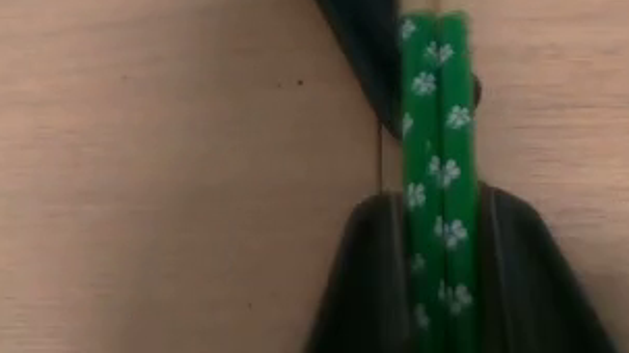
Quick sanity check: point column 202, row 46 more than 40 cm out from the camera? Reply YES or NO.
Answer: NO.
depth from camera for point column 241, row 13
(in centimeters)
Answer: 16.8
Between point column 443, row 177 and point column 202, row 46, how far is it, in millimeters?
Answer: 75
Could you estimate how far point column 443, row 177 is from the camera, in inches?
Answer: 4.7
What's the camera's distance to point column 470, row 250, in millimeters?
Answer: 114
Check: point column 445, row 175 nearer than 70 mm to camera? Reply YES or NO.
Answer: NO.
